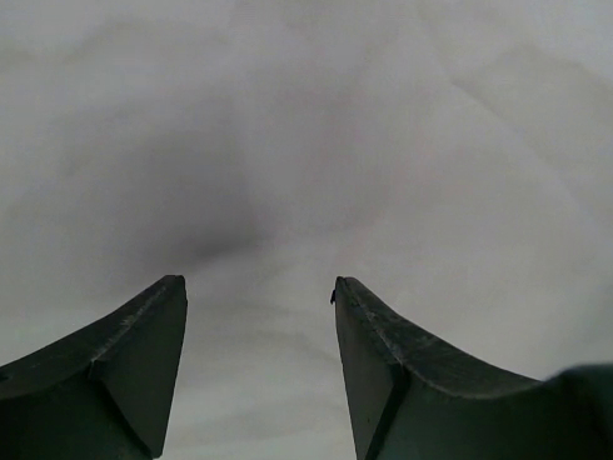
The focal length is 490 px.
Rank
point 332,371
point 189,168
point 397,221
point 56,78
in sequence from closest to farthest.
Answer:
point 56,78, point 189,168, point 397,221, point 332,371

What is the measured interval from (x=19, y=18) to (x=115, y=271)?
79 mm

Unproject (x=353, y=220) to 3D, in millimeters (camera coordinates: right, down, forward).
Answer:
(17, -3, 180)

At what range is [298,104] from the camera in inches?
6.15

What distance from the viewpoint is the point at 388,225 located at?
186mm

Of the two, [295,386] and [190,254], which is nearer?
[190,254]

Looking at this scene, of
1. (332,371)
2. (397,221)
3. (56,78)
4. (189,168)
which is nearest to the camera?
(56,78)

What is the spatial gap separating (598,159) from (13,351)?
0.235 m

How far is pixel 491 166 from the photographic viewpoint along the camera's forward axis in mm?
191

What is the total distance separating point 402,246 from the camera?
0.631 ft

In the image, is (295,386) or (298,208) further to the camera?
(295,386)

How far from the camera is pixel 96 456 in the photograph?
77mm

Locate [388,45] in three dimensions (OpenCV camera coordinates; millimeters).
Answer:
(26, -59, 158)

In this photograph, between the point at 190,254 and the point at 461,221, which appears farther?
the point at 461,221

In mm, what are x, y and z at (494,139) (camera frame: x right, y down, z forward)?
(70, -34, 186)

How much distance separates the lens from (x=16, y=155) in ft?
0.443

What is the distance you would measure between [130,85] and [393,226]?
0.344 ft

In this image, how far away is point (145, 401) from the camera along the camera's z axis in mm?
105

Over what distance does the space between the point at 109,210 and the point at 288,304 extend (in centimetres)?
7.4

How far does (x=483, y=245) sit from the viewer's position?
0.206 meters

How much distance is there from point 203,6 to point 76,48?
0.120 feet

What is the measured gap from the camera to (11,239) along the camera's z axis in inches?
5.66

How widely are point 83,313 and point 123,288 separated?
0.016m
